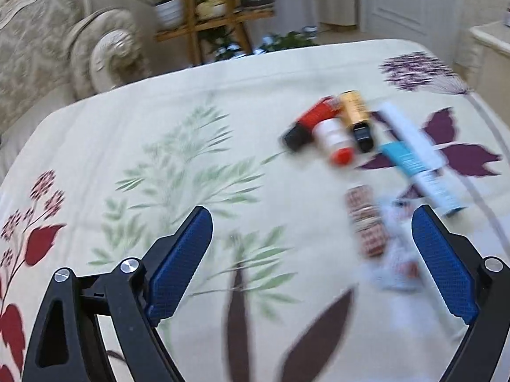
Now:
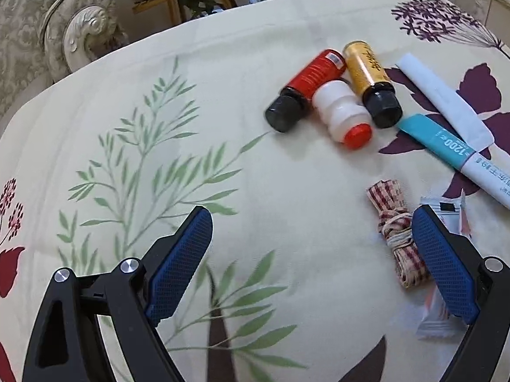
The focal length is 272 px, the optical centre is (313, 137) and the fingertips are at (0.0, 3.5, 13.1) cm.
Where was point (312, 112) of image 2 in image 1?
[314, 139]
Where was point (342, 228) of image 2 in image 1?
[328, 214]
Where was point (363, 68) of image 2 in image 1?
[350, 111]
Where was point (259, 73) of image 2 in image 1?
[275, 109]
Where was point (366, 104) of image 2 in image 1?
[353, 135]
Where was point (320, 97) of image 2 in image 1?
[319, 129]
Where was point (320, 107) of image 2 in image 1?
[318, 136]
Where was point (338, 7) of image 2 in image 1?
[339, 61]
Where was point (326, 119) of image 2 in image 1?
[322, 144]
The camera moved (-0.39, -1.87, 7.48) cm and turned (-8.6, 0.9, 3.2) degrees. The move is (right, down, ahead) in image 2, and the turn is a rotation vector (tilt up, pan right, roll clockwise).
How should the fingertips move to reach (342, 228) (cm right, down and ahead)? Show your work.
In image 1: (328, 214)
Lens distortion: small
With the camera's turn undone = (328, 214) rotated by (8.6, -0.9, -3.2) degrees = (326, 171)
Disparity in y = 171 - 228 = -57 px
Pixels from centre = 171 - 137 = 34 px
Depth = (focal length * move down - pixels from centre * move ahead) / disparity = (272 * (-1.87) - 34 * 7.48) / (-57) = (-508.64 - 254.32) / (-57) = -762.96 / (-57) = 13.4 cm
Right of the camera ~ 1.5 cm
Down from the camera ~ 4.7 cm
Offset = (right, down, depth) - fingertips = (1.5, 4.7, 13.4) - (0.0, 3.5, 13.1) = (1.5, 1.2, 0.3) cm
Is that point where the fingertips would close? maybe
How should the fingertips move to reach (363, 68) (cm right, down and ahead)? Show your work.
In image 1: (350, 111)
Lens distortion: too large to triangulate
Estimated depth ~ 17.7 cm
Right of the camera ~ 3.4 cm
Down from the camera ~ -4.6 cm
Offset = (right, down, depth) - fingertips = (3.4, -4.6, 17.7) - (0.0, 3.5, 13.1) = (3.4, -8.1, 4.6) cm
Is that point where the fingertips would close? no
